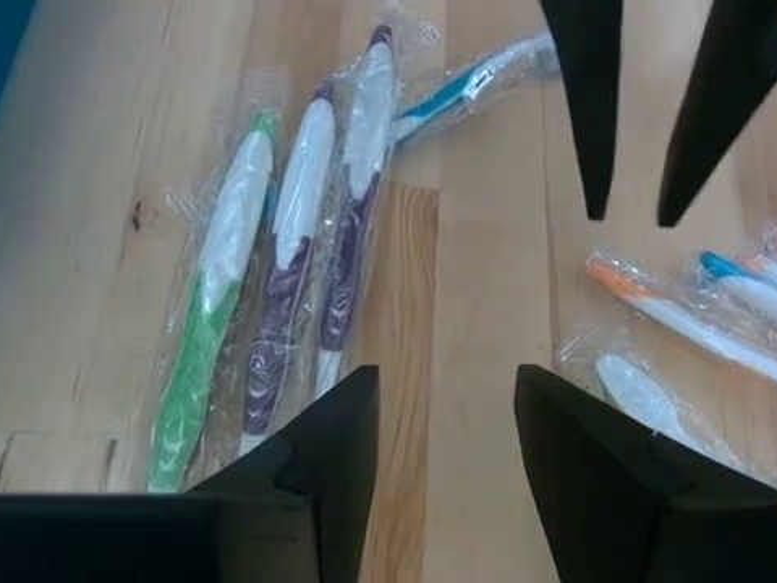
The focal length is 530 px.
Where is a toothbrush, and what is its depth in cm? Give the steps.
Location: (230, 237)
Endpoints: (192, 296), (235, 308)
Size in pixels = √((235 - 192)² + (308 - 296)²) = 45 px
Physical size ≈ 1.3 cm
Distance = focal length × physical size / size in pixels = 530 × 1.3 / 45 = 15.3 cm
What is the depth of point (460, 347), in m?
0.180
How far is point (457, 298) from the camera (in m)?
0.186
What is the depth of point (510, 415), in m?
0.176
